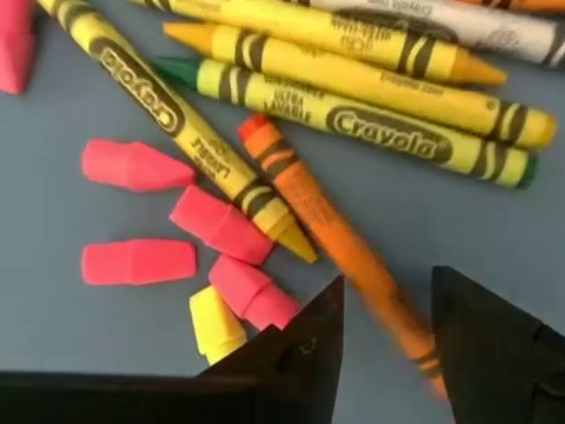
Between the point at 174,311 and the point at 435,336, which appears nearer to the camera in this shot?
the point at 435,336

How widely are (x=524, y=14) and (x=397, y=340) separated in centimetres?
8.5

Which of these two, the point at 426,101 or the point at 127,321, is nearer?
the point at 426,101

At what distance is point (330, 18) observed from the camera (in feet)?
0.33

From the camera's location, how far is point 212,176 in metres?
0.11

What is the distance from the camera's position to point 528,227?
104 mm

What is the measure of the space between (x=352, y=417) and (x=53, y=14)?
124mm

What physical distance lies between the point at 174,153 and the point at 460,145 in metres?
0.07

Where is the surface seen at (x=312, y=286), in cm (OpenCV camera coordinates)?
(0.8, 1.9, 11.3)

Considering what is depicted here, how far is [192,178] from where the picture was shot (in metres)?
0.11

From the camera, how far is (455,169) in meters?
0.10

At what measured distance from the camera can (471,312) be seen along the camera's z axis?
7.6cm

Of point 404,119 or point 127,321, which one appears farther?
point 127,321

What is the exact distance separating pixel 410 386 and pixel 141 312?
0.07m

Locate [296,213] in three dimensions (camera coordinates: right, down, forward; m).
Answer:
(0.004, 0.000, 0.111)

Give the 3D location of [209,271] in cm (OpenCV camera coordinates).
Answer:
(-1.8, 1.5, 11.7)

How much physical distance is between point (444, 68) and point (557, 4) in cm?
2.9

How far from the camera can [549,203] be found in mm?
103

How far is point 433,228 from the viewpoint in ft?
0.35

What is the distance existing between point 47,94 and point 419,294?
107 millimetres

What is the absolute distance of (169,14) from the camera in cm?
11.4
